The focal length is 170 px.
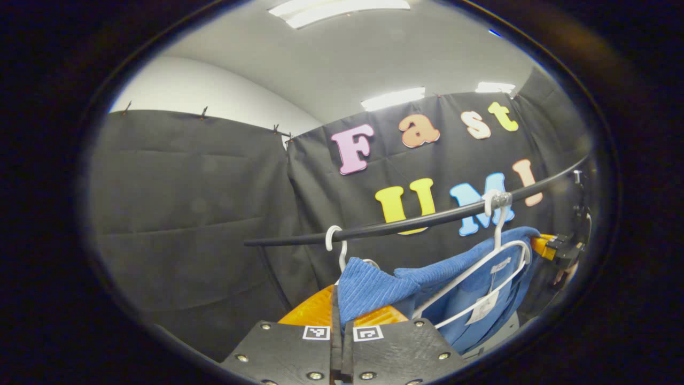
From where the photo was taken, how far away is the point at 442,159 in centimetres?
85.6

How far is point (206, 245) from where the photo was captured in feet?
1.87

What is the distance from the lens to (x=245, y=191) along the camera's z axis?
35.71 inches

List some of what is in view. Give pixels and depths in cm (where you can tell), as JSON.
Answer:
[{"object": "blue corduroy garment", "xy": [462, 288]}, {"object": "black rail", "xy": [427, 219], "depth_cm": 22.5}, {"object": "white hanger", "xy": [498, 235]}]

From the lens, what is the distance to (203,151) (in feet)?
2.41

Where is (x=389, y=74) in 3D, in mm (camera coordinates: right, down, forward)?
(753, -2123, 1929)

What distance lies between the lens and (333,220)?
111.1 centimetres

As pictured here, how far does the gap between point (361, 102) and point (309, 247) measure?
283.6 cm

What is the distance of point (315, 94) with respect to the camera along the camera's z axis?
7.396 ft

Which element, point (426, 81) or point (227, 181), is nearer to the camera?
point (227, 181)

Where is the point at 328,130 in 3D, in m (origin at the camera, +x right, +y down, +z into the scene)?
(-0.098, -0.568, 1.222)

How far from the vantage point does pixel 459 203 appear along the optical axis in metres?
0.77

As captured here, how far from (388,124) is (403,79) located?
6.676 feet

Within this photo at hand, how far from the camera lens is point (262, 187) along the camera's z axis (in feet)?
3.35

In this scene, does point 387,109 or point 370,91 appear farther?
point 370,91

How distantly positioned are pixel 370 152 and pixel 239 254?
40.56 inches

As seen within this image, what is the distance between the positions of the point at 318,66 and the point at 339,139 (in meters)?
1.58

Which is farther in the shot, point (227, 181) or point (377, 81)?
point (377, 81)
